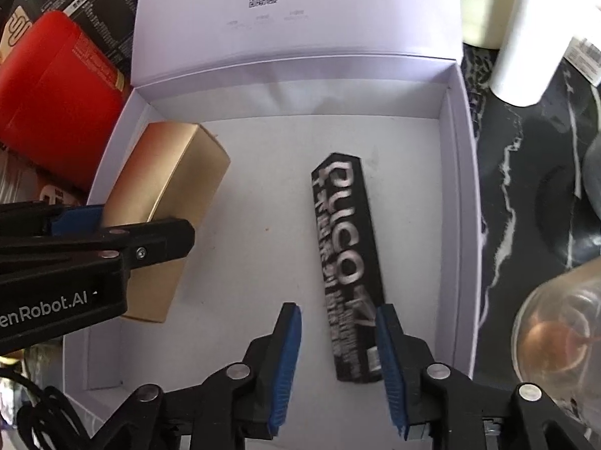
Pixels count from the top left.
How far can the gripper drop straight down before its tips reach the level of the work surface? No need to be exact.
0.04 meters
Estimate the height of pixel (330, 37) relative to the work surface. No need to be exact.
0.07 meters
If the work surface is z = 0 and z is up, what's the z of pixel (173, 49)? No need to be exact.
0.07 meters
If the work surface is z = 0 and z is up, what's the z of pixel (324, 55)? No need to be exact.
0.06 meters
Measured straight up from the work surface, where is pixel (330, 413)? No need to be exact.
0.00 meters
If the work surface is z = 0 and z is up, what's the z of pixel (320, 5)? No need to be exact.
0.08 meters
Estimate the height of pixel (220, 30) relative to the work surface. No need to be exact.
0.08 meters
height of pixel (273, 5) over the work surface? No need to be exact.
0.08 meters
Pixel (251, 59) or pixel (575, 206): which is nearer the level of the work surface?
pixel (575, 206)
